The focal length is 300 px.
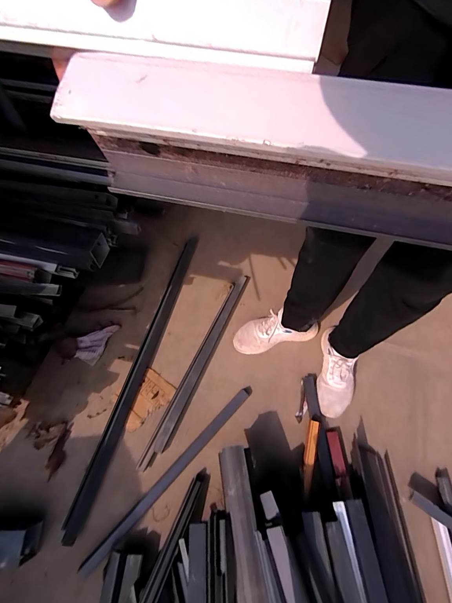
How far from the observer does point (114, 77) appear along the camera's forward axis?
13.4 cm

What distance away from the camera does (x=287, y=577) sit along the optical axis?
582 millimetres

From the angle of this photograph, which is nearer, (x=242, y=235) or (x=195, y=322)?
(x=195, y=322)

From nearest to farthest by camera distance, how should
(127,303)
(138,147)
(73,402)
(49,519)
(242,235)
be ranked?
1. (138,147)
2. (49,519)
3. (73,402)
4. (127,303)
5. (242,235)

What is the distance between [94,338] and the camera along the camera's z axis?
1032 mm

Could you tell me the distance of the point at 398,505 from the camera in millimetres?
806

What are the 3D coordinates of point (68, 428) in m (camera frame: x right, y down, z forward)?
(-0.474, 0.382, 0.907)

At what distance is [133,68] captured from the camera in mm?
134

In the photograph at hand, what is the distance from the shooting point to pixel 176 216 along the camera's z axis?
50.72 inches

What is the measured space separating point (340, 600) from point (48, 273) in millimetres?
1033

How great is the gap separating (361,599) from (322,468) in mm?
262

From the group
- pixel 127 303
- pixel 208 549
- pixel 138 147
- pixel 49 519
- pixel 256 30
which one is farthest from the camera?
pixel 127 303

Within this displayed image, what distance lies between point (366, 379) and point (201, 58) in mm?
1014

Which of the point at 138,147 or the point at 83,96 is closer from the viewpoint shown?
the point at 83,96

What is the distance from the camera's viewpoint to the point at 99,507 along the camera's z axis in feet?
2.639

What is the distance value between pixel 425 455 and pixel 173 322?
0.873m

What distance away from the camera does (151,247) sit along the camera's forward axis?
48.38 inches

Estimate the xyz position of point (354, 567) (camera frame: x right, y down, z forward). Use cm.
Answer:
(27.5, 56.7, 64.2)

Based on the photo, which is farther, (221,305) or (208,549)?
(221,305)

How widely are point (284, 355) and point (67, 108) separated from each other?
3.156 feet

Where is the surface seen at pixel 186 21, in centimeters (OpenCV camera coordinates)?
(-1.7, -12.3, 13.1)

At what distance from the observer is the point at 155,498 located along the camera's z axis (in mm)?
819

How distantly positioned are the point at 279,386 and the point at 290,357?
109 millimetres
